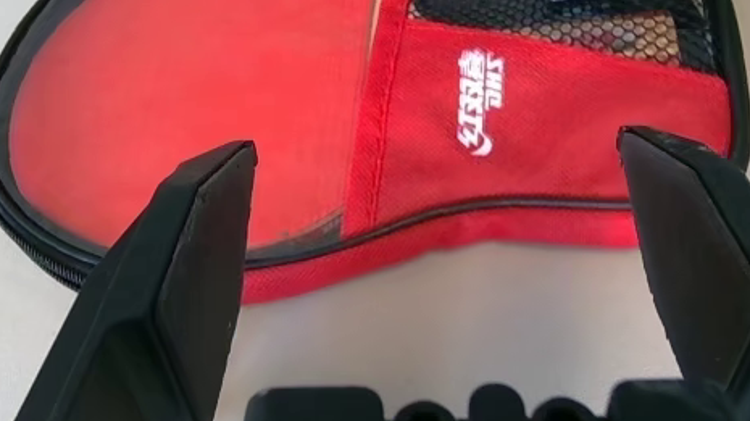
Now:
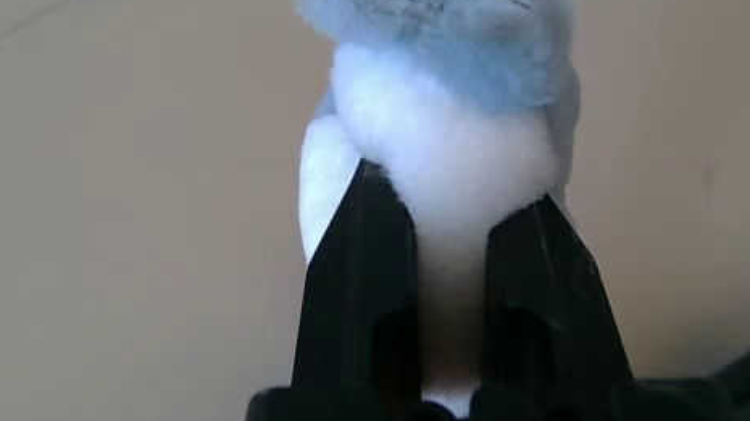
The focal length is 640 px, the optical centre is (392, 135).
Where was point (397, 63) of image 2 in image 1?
out of view
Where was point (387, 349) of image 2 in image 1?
on the gripper
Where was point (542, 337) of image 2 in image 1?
on the gripper
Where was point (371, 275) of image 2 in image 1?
on the gripper
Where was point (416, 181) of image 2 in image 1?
out of view
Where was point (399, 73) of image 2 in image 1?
out of view
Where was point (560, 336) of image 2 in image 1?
on the gripper
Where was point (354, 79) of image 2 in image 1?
out of view
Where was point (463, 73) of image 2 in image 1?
out of view
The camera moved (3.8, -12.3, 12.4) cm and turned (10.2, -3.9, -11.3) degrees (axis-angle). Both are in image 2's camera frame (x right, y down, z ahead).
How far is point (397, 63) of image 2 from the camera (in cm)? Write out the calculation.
Same point in image 1: out of view, so can't triangulate
Estimated depth ≈ 9.4 cm
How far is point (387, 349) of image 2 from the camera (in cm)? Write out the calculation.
Same point in image 1: it moves with the camera, so can't triangulate
Estimated depth ≈ 7.8 cm
